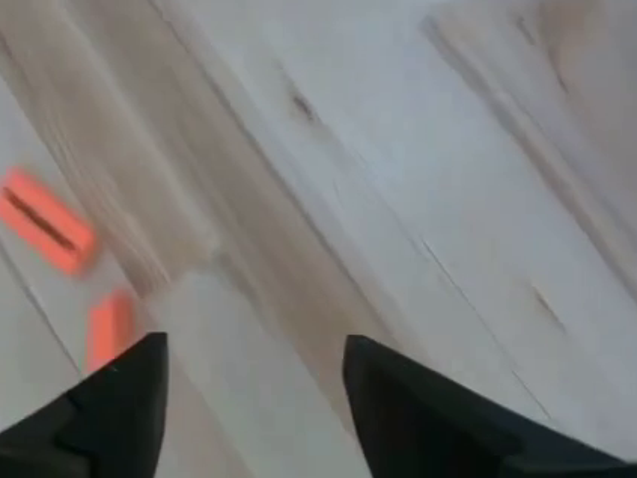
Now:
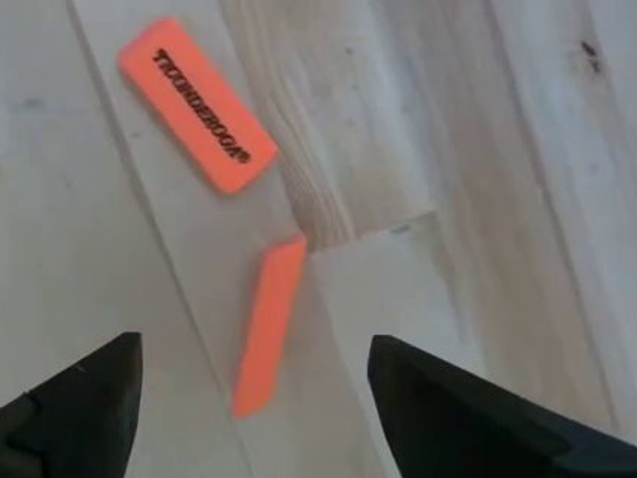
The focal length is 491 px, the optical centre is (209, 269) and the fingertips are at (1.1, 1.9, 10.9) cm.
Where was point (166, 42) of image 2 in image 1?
[11, 183]
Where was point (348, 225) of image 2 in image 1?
[165, 274]
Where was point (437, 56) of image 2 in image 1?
[195, 138]
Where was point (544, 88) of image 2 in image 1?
[274, 135]
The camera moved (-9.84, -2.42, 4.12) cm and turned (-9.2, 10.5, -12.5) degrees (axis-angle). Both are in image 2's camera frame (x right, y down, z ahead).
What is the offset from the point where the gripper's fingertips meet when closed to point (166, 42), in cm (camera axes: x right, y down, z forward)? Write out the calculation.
In image 1: (11, 183)
Lens distortion: small
Corrected for the turn = (11, 183) rotated by (9.2, -10.5, 12.5) degrees = (-80, 27)
Shift in x = -80 − 166 = -246 px
Pixels from centre = -80 − 209 = -289 px
Depth = (focal length × move right − pixels from centre × move ahead) ÷ shift = (491 × (-9.84) − (-289) × 4.12) ÷ (-246) = (-4831.44 − (-1190.68)) ÷ (-246) = -3640.76 ÷ (-246) = 14.8 cm
Right of the camera = (x − centre x) × depth ÷ focal length = (166 − 209) × 14.8 ÷ 491 = -1.3 cm
Down from the camera = (y − centre y) × depth ÷ focal length = (42 − 269) × 14.8 ÷ 491 = -6.8 cm
Offset = (right, down, depth) − fingertips = (-1.3, -6.8, 14.8) − (1.1, 1.9, 10.9) = (-2.4, -8.7, 3.9) cm
If I closed now, would that point be between the fingertips? no
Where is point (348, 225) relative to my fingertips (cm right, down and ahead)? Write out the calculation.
In image 1: (165, 274)
Lens distortion: small
Corrected for the turn = (165, 274) rotated by (9.2, -10.5, 12.5) degrees = (80, 173)
Shift in x = 80 − 348 = -268 px
Pixels from centre = 80 − 209 = -129 px
Depth = (focal length × move right − pixels from centre × move ahead) ÷ shift = (491 × (-9.84) − (-129) × 4.12) ÷ (-268) = (-4831.44 − (-531.48)) ÷ (-268) = -4299.96 ÷ (-268) = 16.0 cm
Right of the camera = (x − centre x) × depth ÷ focal length = (348 − 209) × 16.0 ÷ 491 = 4.5 cm
Down from the camera = (y − centre y) × depth ÷ focal length = (225 − 269) × 16.0 ÷ 491 = -1.4 cm
Offset = (right, down, depth) − fingertips = (4.5, -1.4, 16.0) − (1.1, 1.9, 10.9) = (3.4, -3.3, 5.1) cm
If I closed now, would that point be between the fingertips? no
